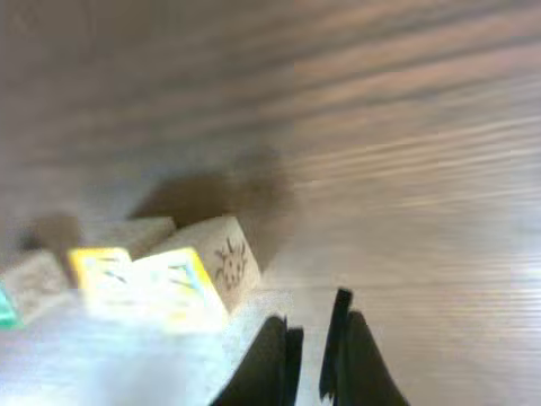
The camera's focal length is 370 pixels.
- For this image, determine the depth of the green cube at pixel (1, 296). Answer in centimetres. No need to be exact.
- 19 centimetres
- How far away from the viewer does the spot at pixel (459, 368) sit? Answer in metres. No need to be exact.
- 0.14 metres
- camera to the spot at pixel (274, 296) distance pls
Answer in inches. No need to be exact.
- 6 inches
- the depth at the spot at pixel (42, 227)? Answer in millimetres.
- 203 millimetres
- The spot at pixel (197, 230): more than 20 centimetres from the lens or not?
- No
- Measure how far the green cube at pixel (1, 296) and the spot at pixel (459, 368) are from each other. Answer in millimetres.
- 212 millimetres
